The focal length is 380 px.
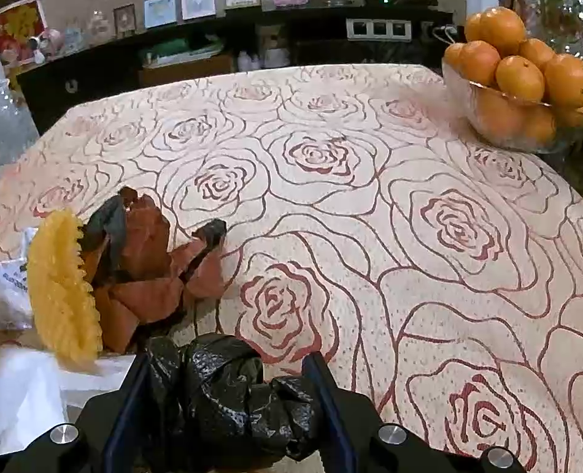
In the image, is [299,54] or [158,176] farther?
[299,54]

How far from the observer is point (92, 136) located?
17.56 inches

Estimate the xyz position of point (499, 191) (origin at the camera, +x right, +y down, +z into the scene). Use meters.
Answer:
(0.176, -0.041, 0.283)

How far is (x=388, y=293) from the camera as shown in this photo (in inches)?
8.10

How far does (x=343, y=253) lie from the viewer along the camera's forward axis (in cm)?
23.4

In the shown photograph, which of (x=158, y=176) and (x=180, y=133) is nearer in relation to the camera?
(x=158, y=176)

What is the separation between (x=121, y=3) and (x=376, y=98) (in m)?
1.568

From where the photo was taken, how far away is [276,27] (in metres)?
1.301

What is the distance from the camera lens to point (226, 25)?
1177mm

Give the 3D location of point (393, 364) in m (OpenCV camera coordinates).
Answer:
(0.051, 0.060, 0.171)

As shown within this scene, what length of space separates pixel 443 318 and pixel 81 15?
1.946m

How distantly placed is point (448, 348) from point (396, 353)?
2.9cm

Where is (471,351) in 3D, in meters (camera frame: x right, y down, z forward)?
(0.093, 0.055, 0.171)

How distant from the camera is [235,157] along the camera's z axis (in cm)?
34.6

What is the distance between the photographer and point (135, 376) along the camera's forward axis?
91mm

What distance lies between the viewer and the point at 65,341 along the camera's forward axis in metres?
0.135

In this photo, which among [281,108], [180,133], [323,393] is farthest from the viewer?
[281,108]

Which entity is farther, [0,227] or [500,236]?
[0,227]

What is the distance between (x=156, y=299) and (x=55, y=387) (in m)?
0.064

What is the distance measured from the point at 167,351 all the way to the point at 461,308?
160 mm

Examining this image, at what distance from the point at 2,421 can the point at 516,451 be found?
0.815 ft

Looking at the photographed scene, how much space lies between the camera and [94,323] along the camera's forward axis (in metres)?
0.138

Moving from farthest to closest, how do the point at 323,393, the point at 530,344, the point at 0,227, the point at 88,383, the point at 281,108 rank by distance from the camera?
the point at 281,108
the point at 0,227
the point at 530,344
the point at 88,383
the point at 323,393
